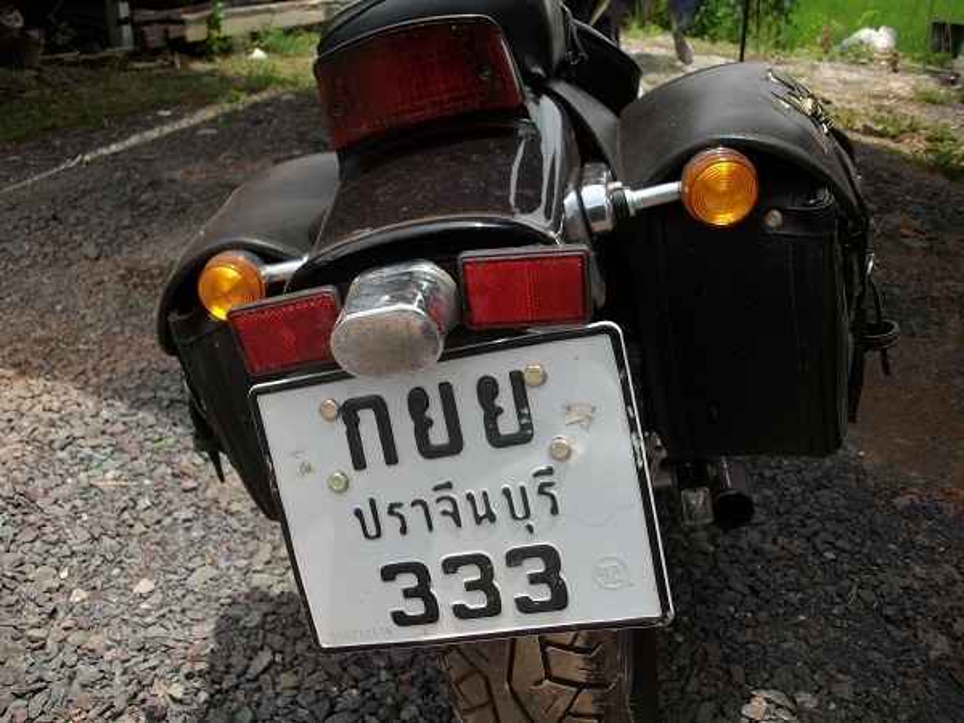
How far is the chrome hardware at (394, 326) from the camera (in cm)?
47.0
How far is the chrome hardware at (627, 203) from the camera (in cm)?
58.8
